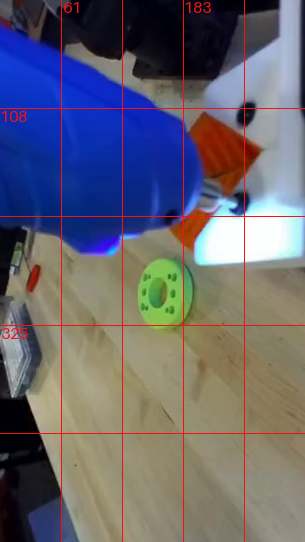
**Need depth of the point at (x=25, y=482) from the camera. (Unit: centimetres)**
293.2

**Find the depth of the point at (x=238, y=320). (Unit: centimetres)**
34.6

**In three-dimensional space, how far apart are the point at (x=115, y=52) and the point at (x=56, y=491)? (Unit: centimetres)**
284.4

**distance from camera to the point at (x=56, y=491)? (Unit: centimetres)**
245.6

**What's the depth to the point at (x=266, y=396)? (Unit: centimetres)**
31.1

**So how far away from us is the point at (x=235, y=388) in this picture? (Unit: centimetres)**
33.9

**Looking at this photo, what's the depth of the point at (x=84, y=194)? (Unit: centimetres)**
9.3

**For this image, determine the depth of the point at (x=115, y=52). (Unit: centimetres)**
39.2

